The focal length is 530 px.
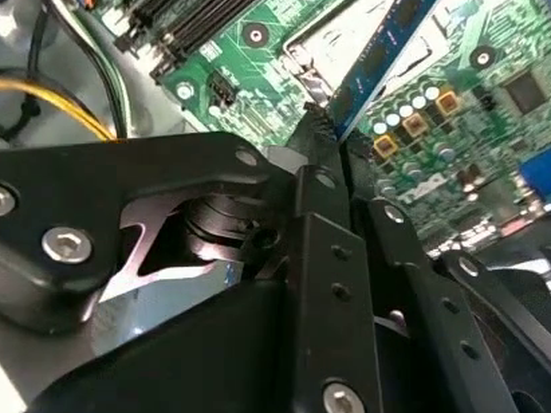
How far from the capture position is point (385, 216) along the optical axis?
122 millimetres

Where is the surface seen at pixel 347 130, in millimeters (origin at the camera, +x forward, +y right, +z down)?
(153, 21, -22)

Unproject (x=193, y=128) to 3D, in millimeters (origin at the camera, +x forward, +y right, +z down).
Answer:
(270, -41, -40)

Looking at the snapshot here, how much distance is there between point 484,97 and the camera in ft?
0.826

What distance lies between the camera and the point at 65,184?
0.082 m

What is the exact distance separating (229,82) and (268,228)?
151 millimetres

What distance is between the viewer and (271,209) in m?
0.113

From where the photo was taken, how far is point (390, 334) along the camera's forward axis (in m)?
0.091

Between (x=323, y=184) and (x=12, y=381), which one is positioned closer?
(x=12, y=381)

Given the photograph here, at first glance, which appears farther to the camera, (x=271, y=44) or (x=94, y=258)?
(x=271, y=44)

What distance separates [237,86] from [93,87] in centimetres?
7.2

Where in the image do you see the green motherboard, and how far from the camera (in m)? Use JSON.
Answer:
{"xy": [260, 32], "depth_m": 0.234}

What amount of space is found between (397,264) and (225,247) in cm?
3.5

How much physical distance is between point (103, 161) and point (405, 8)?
100 mm

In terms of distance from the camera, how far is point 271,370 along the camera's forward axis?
73 mm

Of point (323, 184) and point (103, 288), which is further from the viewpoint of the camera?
point (323, 184)

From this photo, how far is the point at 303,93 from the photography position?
252 mm

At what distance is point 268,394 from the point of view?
6.9 centimetres
